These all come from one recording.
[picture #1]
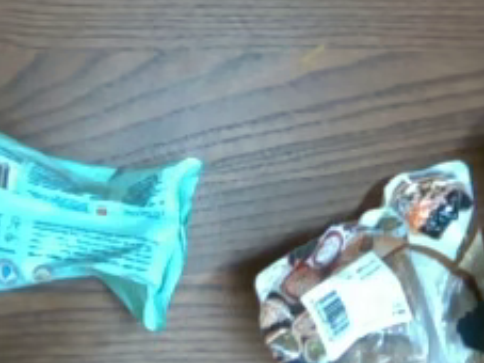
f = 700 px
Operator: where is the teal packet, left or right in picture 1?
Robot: left
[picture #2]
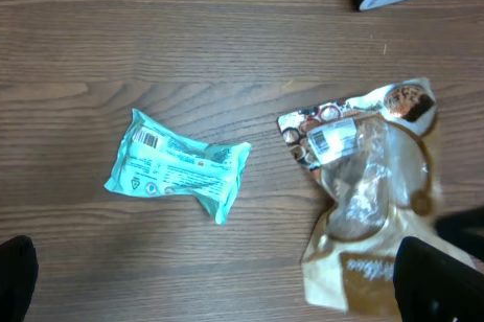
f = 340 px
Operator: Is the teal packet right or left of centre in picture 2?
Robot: left
